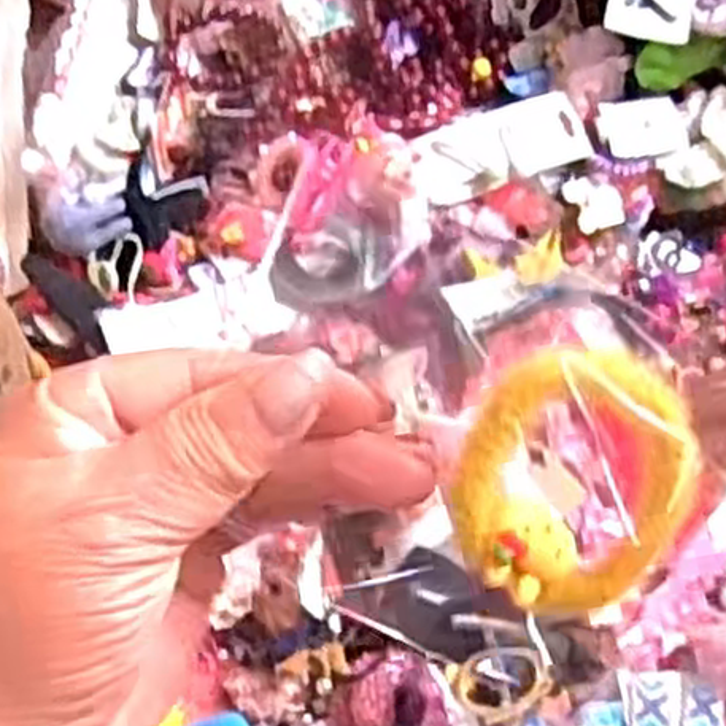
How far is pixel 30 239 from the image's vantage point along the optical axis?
912 millimetres

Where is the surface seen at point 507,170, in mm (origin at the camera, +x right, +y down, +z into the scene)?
(110, -149, 909)

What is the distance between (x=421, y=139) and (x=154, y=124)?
0.699ft

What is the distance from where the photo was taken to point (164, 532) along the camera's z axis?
23.2 cm

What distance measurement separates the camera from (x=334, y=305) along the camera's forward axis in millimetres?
898

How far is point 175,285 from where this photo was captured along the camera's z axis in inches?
36.12

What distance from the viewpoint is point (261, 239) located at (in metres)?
0.903

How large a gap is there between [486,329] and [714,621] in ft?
0.787

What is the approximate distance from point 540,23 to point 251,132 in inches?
10.31

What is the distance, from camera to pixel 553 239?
900 millimetres

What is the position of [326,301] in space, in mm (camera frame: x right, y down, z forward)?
(-30, -48, 899)

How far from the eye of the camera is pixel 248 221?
0.906m

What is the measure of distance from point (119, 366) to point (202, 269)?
0.667 metres

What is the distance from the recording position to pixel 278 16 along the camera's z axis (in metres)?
0.916

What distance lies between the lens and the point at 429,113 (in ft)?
3.134

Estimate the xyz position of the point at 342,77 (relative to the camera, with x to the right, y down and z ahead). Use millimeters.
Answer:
(-18, -231, 936)

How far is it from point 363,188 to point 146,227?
175 mm

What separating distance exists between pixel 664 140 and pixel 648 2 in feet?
0.350
